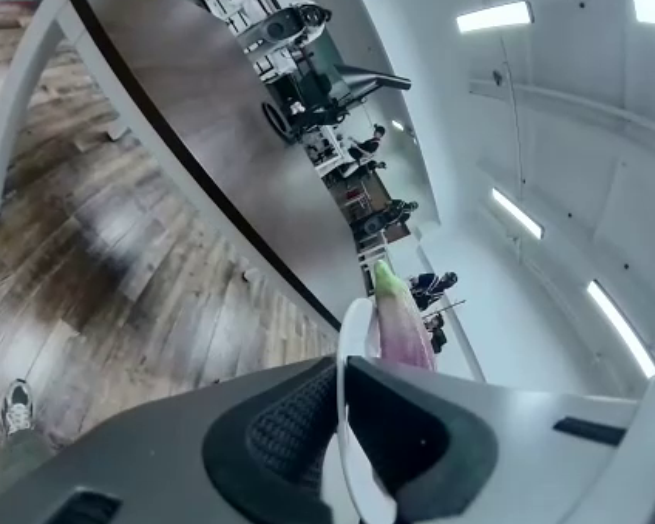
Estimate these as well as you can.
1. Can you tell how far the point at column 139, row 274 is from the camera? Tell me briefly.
That's 33.0 in.
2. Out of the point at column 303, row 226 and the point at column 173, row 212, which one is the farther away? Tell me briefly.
Probably the point at column 173, row 212.
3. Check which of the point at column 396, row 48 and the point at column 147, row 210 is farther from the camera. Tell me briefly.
The point at column 396, row 48 sits farther back.
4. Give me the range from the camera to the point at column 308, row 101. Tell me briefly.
The depth is 113.4 in.
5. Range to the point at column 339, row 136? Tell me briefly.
Somewhere near 165.3 in.
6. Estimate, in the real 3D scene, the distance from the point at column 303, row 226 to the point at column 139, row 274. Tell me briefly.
The distance is about 30.5 in.
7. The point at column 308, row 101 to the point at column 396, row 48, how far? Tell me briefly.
They're about 71.5 in apart.
